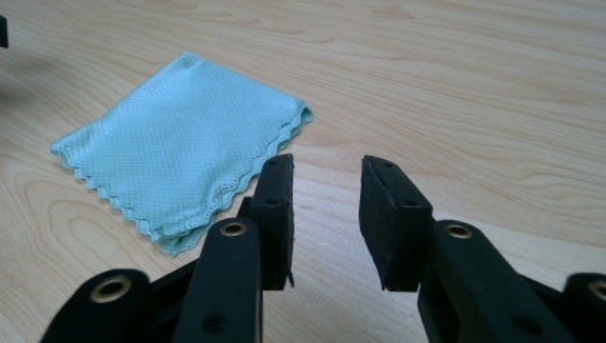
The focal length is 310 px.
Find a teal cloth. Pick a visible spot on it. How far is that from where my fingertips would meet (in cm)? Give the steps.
Where the fingertips would meet: at (327, 189), depth ≈ 11.2 cm
Teal cloth: at (173, 153), depth ≈ 19.5 cm
Ahead = object depth - fingertip depth = 19.5 - 11.2 = 8.3 cm
Right of the fingertips ≈ -9.0 cm
Down from the fingertips ≈ -1.8 cm
Distance = √(ahead² + right² + down²) = √(8.3² + (-9.0)² + (-1.8)²) = 12.4 cm
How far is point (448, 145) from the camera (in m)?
0.183
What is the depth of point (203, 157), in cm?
19.1
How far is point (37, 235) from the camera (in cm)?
17.0
